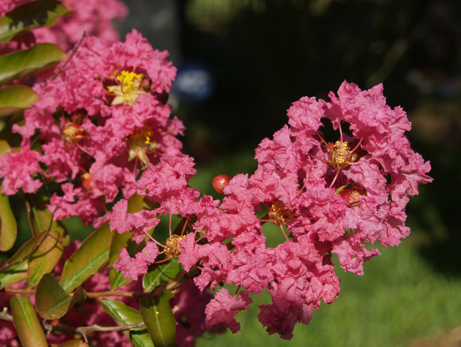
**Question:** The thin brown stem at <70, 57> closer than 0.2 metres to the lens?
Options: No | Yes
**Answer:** No

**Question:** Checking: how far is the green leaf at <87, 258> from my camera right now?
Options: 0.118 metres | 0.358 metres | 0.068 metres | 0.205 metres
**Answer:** 0.358 metres

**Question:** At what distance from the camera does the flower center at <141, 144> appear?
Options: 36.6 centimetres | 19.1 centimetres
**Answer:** 36.6 centimetres

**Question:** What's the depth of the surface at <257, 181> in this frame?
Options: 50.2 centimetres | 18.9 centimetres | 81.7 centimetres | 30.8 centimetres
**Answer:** 30.8 centimetres

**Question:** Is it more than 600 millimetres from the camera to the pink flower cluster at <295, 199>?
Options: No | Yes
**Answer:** No

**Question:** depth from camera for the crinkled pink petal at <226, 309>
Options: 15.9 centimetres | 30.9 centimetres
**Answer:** 30.9 centimetres

